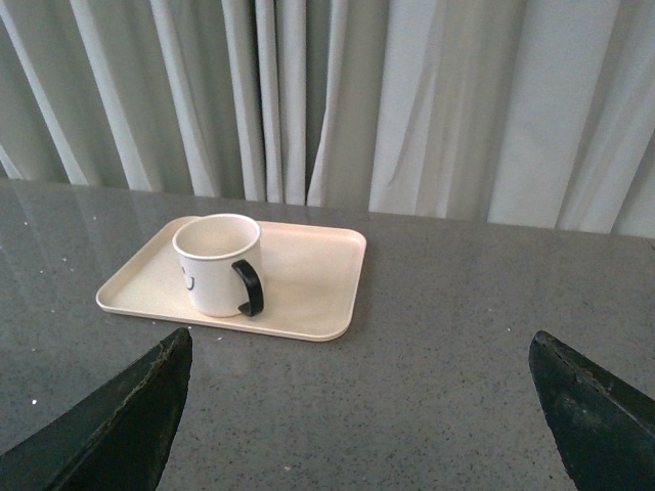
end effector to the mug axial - 336 mm
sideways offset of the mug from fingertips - left: 137 mm
